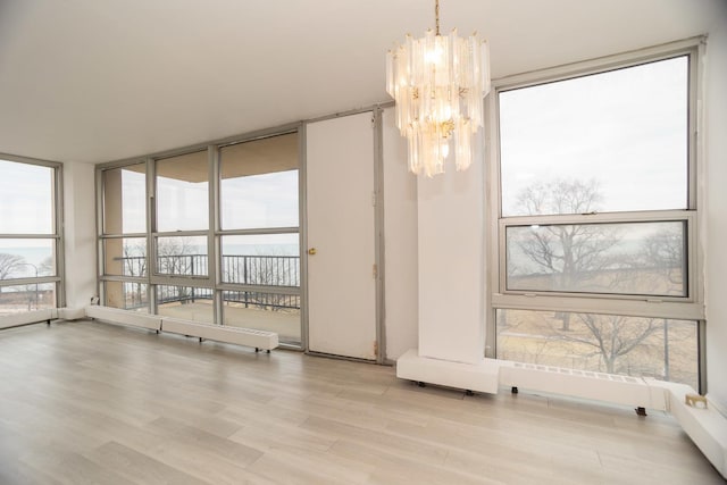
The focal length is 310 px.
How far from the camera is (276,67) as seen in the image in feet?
8.46

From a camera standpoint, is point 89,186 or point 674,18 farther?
point 89,186

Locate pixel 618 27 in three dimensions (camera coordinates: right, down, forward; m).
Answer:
(1.72, -1.45, 2.11)

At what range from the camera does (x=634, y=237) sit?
8.12 feet

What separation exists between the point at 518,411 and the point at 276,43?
3.21m

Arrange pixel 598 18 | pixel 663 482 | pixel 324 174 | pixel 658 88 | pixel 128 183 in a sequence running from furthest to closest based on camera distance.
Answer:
pixel 128 183
pixel 324 174
pixel 658 88
pixel 598 18
pixel 663 482

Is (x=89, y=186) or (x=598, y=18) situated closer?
(x=598, y=18)

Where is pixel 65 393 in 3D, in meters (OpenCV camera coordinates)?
(-2.55, 1.29, 2.67)

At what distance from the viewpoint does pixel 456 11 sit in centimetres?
196

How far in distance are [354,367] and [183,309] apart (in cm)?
321

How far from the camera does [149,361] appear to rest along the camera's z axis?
340cm

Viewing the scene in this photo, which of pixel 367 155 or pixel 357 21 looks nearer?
pixel 357 21

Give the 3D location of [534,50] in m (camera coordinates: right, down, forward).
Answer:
(1.30, -1.45, 2.37)

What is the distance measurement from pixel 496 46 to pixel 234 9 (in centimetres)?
182

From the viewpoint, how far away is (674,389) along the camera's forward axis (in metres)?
2.13

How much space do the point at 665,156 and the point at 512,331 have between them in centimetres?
180

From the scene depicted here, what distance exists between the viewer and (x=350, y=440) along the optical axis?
201cm

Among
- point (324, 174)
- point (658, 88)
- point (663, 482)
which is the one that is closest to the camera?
point (663, 482)

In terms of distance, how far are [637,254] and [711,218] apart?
471 mm

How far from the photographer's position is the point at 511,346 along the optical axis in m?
2.85

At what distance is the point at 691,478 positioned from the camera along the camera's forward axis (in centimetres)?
164

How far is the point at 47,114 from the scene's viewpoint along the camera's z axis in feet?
11.1

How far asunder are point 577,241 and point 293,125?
3.20 metres
